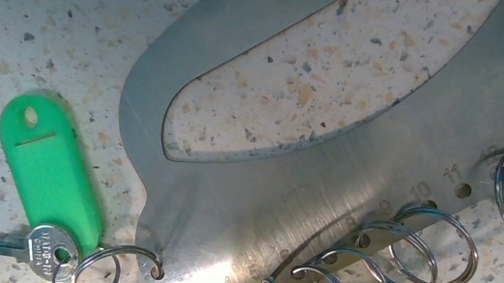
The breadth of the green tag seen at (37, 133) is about 0.021 m.
